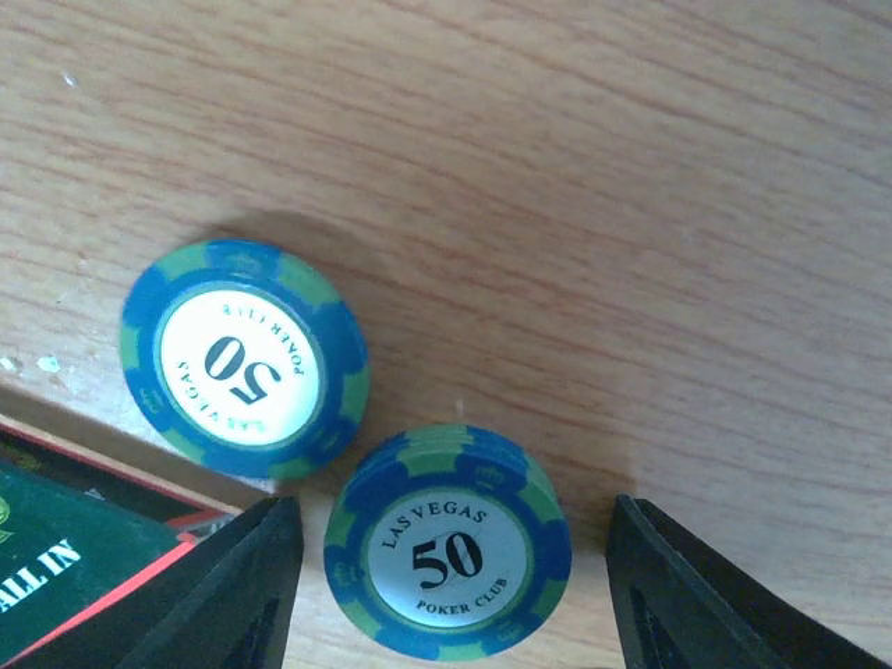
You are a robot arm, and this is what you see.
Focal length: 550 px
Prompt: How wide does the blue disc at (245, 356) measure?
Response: 3.8 centimeters

